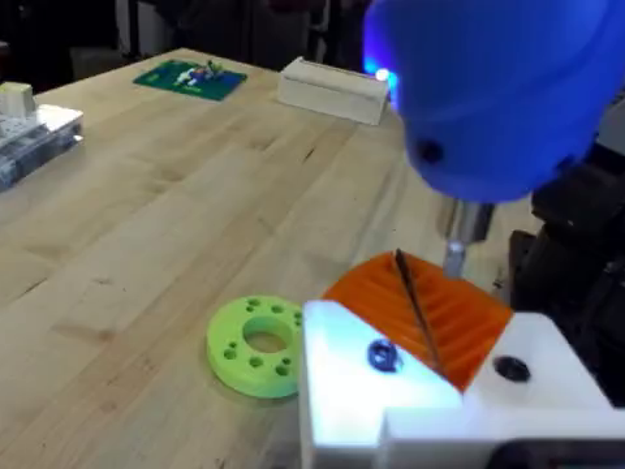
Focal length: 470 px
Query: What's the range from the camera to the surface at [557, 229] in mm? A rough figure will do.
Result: about 424 mm
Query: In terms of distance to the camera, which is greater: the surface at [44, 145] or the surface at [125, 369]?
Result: the surface at [44, 145]
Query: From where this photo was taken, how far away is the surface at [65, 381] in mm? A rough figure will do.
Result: about 306 mm
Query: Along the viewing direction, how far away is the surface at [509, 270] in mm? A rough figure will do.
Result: about 504 mm
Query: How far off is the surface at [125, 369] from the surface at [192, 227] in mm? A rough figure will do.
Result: about 188 mm
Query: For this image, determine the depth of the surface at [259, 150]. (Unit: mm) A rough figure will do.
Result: about 662 mm
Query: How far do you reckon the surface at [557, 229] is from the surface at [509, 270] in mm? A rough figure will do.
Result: about 90 mm
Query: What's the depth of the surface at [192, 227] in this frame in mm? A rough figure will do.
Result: about 481 mm
